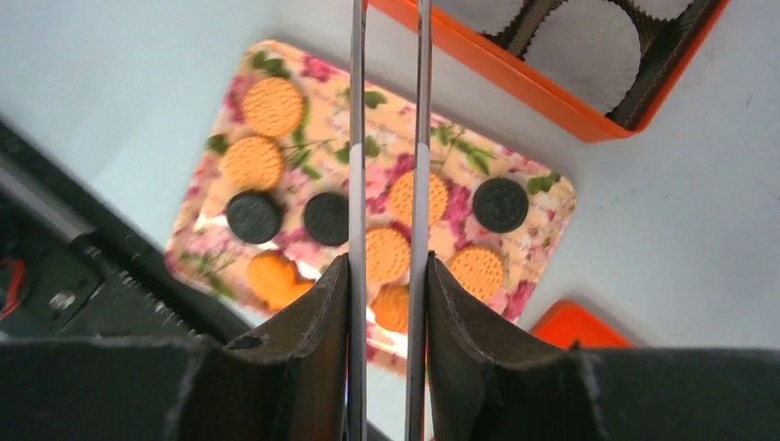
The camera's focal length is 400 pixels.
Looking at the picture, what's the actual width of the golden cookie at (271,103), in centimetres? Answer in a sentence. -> The physical width of the golden cookie at (271,103) comes out to 4.9 cm.
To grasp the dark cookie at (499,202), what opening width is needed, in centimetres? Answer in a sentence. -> The dark cookie at (499,202) is roughly 4.6 cm across.
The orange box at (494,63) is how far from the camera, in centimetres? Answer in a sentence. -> The orange box at (494,63) appears at a camera distance of 28.7 cm.
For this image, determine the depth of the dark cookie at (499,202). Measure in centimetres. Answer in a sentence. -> In this image, the depth of the dark cookie at (499,202) is roughly 32.7 cm.
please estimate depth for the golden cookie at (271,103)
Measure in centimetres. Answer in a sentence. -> The golden cookie at (271,103) lies at roughly 31.9 cm from the camera.
